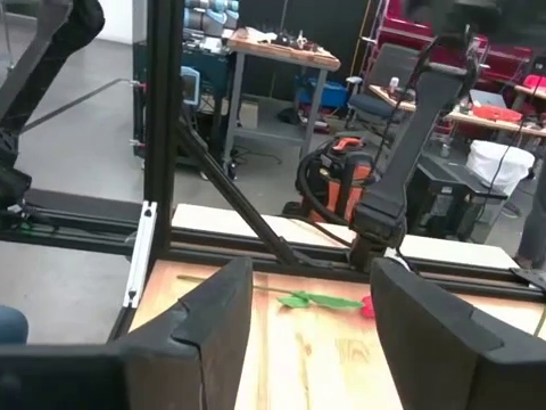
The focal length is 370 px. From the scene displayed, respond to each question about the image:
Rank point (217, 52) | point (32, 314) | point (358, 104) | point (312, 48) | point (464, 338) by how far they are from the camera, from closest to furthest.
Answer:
point (464, 338)
point (32, 314)
point (217, 52)
point (312, 48)
point (358, 104)

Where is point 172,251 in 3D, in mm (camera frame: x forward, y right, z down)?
(603, -164, 76)

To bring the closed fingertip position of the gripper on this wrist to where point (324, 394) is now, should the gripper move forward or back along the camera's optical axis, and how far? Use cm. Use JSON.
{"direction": "forward", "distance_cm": 33.1}

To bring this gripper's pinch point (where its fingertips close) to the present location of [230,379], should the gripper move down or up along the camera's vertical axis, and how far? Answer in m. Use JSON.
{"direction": "down", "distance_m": 0.018}

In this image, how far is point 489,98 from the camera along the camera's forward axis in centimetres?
313.6

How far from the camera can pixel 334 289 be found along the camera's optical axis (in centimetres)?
61.3

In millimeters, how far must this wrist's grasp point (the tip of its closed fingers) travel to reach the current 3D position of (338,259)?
583

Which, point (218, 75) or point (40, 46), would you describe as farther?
point (218, 75)

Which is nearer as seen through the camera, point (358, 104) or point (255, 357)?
point (255, 357)

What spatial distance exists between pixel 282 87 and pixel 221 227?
2.874 m

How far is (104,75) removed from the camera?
175.19 inches

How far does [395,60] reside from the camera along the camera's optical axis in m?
3.534

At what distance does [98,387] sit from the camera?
3.5 centimetres

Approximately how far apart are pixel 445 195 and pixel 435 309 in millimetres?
2305

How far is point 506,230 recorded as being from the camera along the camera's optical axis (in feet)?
9.586

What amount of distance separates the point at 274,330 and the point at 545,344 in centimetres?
48.2

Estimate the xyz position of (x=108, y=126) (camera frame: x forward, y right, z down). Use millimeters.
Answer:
(3202, -1424, -675)

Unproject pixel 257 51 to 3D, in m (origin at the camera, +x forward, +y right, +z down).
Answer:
(2.383, -0.099, -0.991)

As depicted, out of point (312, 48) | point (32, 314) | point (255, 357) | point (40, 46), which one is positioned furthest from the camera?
point (312, 48)

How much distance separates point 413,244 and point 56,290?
1.499 m

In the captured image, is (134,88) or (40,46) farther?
(134,88)

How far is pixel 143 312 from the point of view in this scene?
0.502m

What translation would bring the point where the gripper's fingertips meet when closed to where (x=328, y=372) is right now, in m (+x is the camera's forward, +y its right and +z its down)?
(0.359, 0.059, 0.197)

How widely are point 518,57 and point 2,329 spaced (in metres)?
4.777

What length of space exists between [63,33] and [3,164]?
0.210m

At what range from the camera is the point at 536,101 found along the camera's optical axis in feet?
11.792

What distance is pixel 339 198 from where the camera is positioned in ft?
6.975
